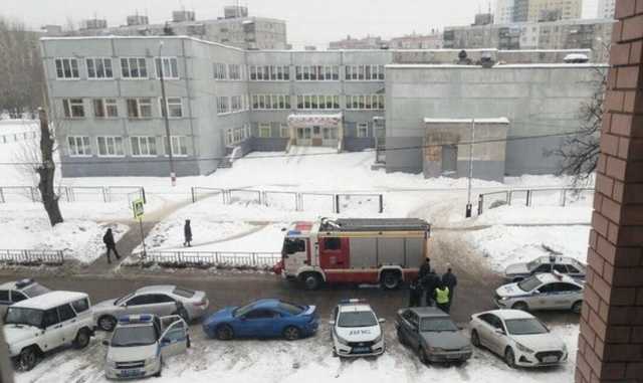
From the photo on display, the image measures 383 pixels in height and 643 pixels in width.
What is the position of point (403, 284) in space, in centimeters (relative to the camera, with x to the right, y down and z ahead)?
(352, 402, 2022)

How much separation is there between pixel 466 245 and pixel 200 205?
16747mm

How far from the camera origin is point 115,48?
127 ft

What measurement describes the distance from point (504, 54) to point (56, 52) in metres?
43.0

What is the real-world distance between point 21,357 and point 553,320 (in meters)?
17.5

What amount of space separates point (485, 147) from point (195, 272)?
25.4 meters

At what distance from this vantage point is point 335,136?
52.4 metres

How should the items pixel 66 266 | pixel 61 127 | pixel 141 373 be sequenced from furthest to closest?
1. pixel 61 127
2. pixel 66 266
3. pixel 141 373

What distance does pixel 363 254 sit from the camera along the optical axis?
19.5 meters

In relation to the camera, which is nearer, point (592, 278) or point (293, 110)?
point (592, 278)

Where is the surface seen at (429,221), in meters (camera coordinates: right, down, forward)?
(6.49, 1.81, 28.23)

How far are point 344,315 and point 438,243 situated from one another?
11.2m

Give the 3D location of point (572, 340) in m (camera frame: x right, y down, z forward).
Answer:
(8.16, 4.84, 15.29)

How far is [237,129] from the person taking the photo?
49719 millimetres

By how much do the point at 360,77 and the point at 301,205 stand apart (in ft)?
84.4

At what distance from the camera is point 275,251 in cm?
2353

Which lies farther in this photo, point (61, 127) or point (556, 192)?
point (61, 127)

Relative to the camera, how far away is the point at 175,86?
39.2 m

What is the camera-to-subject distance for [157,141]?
40.7 m

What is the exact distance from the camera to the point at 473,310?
1789cm

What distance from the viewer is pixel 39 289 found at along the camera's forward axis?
59.4 ft

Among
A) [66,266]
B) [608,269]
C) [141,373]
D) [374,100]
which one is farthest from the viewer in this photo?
[374,100]

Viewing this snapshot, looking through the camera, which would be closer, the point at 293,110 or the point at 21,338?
the point at 21,338
